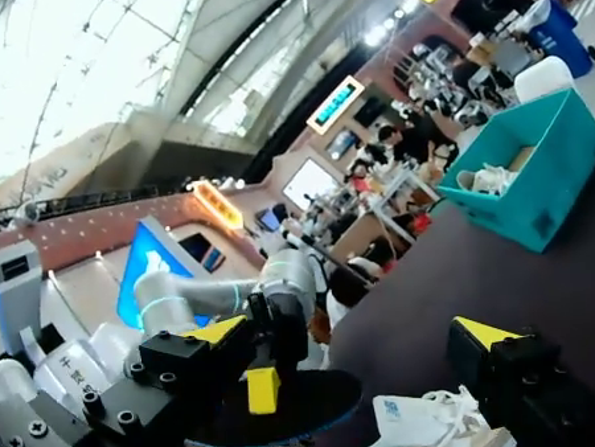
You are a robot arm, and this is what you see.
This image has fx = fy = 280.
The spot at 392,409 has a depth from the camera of 0.23 meters.
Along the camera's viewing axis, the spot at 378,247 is 2.66 meters out.
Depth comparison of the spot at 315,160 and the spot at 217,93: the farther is the spot at 315,160.
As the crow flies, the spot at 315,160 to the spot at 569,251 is 6.53 meters.
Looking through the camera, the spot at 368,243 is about 2.77 meters away.
